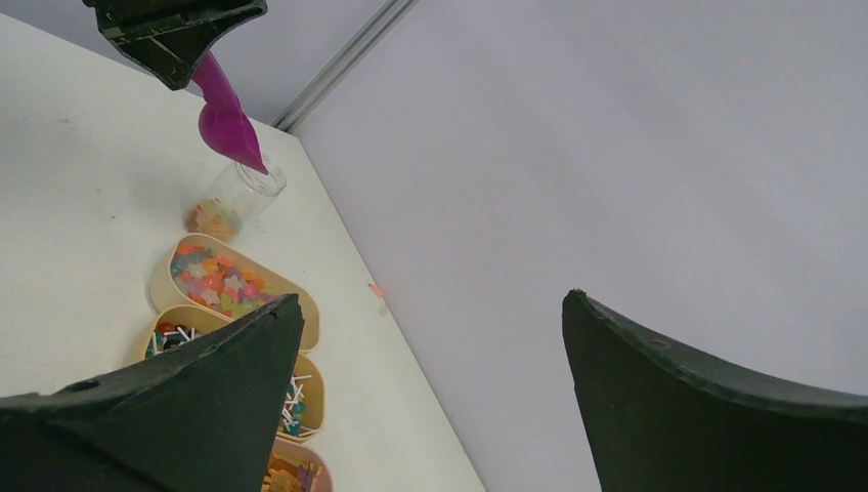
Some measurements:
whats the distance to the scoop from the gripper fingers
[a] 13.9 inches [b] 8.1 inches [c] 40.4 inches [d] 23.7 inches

a

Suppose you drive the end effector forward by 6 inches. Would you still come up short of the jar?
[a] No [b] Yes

b

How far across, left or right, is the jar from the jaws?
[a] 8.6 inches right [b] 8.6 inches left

b

